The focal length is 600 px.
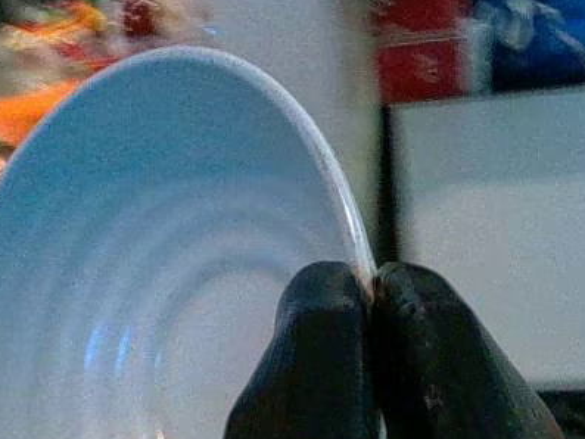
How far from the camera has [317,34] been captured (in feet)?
1.38

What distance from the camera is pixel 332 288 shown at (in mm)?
82

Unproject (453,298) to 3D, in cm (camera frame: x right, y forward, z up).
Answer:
(2.2, 7.9, -1.1)

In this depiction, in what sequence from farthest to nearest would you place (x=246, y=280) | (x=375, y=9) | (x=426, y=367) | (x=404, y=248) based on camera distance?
1. (x=375, y=9)
2. (x=404, y=248)
3. (x=246, y=280)
4. (x=426, y=367)

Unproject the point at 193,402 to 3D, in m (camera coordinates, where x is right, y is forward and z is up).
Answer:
(-0.027, 0.165, -0.051)

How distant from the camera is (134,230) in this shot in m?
0.18

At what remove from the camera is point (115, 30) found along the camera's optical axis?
3.019 feet

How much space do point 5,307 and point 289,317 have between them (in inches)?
5.37

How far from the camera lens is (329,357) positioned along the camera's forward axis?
0.07 metres

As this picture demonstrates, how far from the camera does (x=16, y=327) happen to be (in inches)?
7.17

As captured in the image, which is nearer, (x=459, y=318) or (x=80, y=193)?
(x=459, y=318)

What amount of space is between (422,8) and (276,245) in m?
0.94

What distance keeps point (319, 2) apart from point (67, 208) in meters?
0.29

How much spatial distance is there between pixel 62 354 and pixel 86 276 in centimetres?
2.4

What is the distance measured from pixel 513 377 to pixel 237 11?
399 mm

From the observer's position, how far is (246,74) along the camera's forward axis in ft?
0.39

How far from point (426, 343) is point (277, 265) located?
0.274 feet

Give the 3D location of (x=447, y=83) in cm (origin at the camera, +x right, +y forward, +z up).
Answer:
(26.8, 103.0, 23.6)

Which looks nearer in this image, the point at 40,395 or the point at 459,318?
the point at 459,318

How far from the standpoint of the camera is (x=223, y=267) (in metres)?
0.17

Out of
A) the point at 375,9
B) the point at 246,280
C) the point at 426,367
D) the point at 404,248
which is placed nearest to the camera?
the point at 426,367

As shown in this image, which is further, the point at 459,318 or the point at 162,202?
the point at 162,202

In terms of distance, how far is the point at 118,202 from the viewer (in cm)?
17.7
